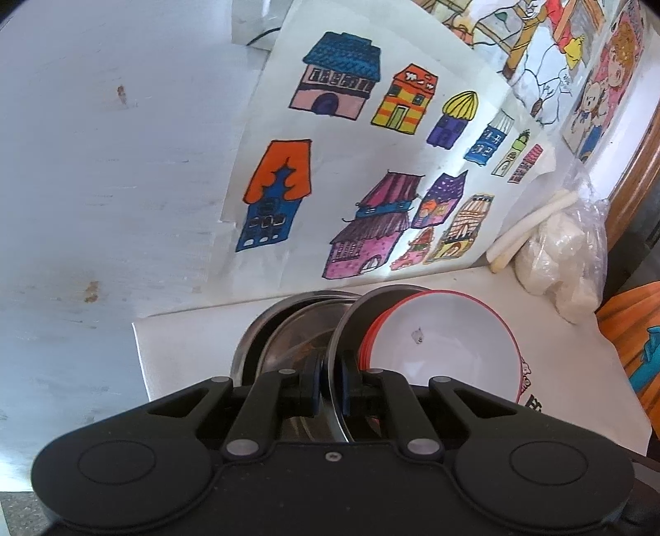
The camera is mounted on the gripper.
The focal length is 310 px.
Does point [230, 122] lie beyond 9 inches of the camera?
no
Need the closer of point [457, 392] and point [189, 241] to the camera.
point [457, 392]
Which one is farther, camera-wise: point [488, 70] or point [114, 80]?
point [488, 70]
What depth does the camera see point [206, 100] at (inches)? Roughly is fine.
4 inches
